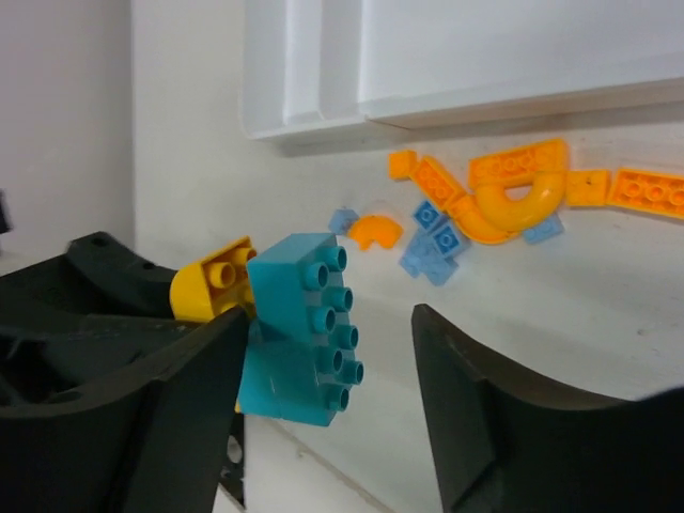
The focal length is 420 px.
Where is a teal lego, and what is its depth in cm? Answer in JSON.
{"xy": [302, 368], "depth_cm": 14.7}
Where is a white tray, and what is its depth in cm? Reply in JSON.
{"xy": [338, 68], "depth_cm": 26.7}
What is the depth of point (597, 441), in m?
0.046
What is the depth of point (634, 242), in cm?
18.0
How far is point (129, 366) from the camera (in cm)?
9.3
